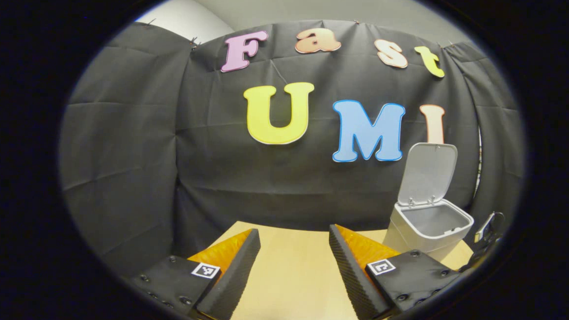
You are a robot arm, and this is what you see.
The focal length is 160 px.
- From the camera, how far is the surface at (204, 160)? In m, please.
- Relative to the camera, the surface at (204, 160) sits at a depth of 0.873m.
- Depth reading at the surface at (251, 222)? In m, please.
- The depth of the surface at (251, 222) is 0.885m.
- Do you think the surface at (298, 269) or the surface at (356, 137) is closer to the camera?
- Checking the surface at (298, 269) against the surface at (356, 137), the one with less depth is the surface at (298, 269).
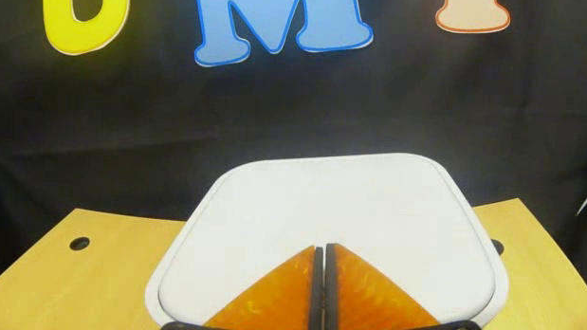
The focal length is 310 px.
- From the camera, how far is the surface at (243, 202)? In m, please.
- Relative to the camera, the surface at (243, 202) sits at a depth of 0.238m.
- Depth reading at the surface at (358, 299)? In m, please.
- The depth of the surface at (358, 299) is 0.101m.
- Do you think the surface at (355, 275) or the surface at (140, 95) is closer to the camera?
- Checking the surface at (355, 275) against the surface at (140, 95), the one with less depth is the surface at (355, 275).
